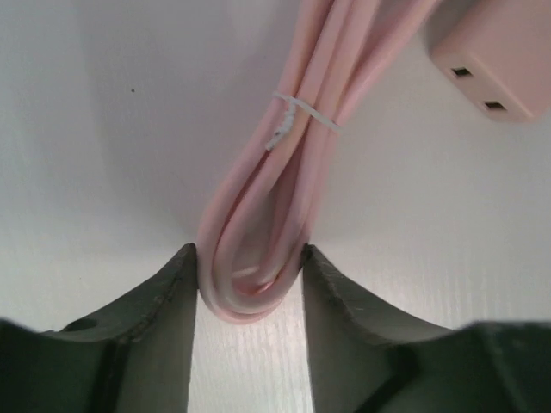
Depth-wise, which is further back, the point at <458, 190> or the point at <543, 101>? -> point at <458, 190>
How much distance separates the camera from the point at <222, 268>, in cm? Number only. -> 13.2
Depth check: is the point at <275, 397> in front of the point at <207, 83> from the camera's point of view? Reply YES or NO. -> NO
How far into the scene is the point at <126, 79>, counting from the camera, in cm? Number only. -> 13.9
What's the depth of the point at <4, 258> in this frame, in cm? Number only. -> 15.2
